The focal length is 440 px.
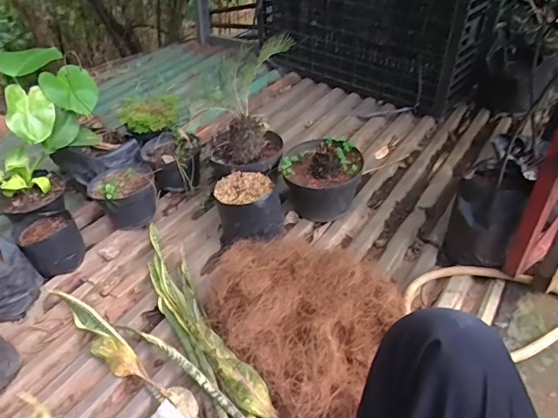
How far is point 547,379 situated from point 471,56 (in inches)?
40.70

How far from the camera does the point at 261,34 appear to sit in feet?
6.642

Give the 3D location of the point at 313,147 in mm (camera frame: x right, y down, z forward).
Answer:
(94, -169, 1202)

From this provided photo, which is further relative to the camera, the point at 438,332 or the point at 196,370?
the point at 196,370

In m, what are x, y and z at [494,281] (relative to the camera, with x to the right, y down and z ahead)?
(0.492, 0.167, 1.000)

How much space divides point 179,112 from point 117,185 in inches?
13.00

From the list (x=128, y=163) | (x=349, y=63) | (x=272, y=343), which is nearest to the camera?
(x=272, y=343)

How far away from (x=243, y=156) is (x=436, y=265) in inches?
22.46

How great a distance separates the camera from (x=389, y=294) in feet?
2.871

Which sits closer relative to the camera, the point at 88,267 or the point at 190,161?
the point at 88,267

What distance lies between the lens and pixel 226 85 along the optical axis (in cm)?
113.7

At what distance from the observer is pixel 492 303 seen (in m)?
0.953

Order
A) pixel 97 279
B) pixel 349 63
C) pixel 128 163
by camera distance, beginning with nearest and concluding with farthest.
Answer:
pixel 97 279
pixel 128 163
pixel 349 63

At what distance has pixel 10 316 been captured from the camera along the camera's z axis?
1.019 m

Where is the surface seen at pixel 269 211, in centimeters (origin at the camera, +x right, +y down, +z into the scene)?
(-2.2, 0.6, 104.1)

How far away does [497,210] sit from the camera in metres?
0.876

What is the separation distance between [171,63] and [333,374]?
171.2cm

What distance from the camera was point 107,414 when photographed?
0.825 metres

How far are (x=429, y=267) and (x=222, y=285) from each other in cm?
52.8

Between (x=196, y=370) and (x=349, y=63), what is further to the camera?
(x=349, y=63)

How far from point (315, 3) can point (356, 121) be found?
1.645 feet

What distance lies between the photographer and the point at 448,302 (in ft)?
3.159

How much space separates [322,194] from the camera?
1128 millimetres
